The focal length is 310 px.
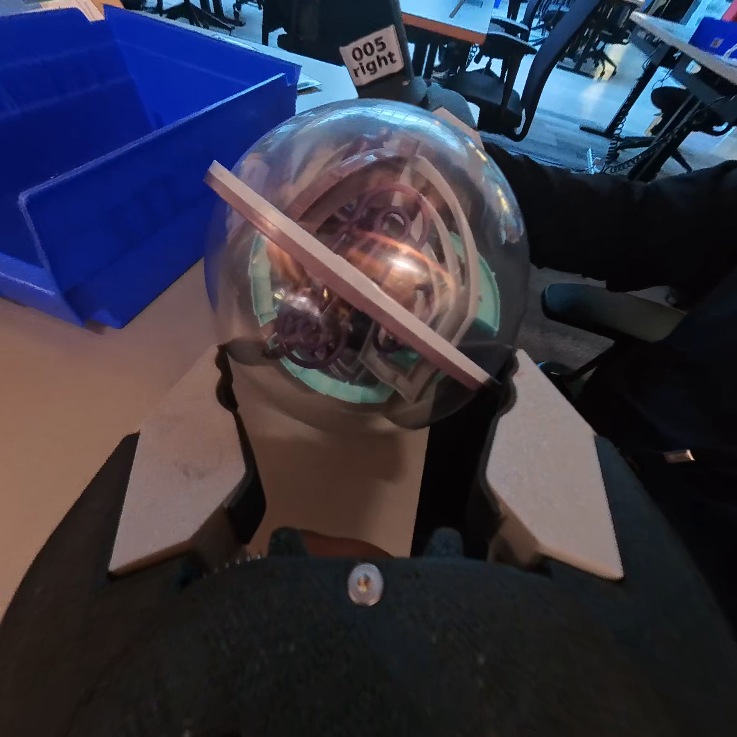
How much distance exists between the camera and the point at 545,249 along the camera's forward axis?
35.6 centimetres

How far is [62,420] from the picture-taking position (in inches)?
7.26

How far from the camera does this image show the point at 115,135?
1.120ft

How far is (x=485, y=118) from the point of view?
1667 millimetres

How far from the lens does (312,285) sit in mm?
99

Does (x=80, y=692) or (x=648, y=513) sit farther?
(x=648, y=513)

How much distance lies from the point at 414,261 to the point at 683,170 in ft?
14.633

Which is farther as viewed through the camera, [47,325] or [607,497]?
[47,325]

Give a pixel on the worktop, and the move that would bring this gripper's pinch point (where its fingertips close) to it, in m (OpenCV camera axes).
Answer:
(60, 399), offset (-0.190, 0.034, 0.039)

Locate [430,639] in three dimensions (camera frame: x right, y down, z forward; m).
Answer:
(0.009, 0.039, 0.044)

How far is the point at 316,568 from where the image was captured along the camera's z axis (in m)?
0.052

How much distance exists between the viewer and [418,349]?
90 millimetres

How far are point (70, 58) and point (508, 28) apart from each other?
236.3cm

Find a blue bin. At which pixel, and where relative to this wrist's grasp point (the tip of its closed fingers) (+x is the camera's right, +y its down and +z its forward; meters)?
[119,179], offset (-0.140, -0.092, 0.022)

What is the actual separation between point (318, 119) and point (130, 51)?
0.393m

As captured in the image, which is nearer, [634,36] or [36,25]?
[36,25]

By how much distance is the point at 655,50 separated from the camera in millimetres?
2143

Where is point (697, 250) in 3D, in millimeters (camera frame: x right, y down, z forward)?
(327, -117, 307)

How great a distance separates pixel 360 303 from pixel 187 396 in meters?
0.060
